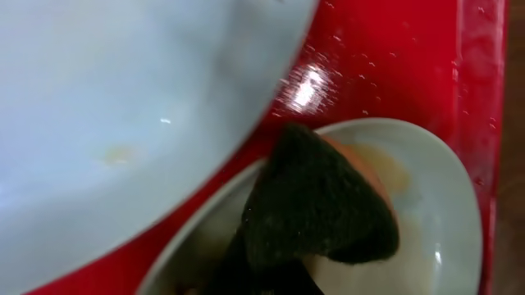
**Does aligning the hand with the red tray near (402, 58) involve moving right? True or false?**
true

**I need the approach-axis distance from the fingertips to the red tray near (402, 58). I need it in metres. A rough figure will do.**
Roughly 0.06 metres ahead of the tips.

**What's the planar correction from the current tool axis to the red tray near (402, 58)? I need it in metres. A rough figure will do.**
Move 0.06 metres to the right and 0.06 metres up.

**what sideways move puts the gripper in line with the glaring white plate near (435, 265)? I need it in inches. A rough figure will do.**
3 inches to the right, more or less.

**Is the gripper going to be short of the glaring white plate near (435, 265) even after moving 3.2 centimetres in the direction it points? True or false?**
false

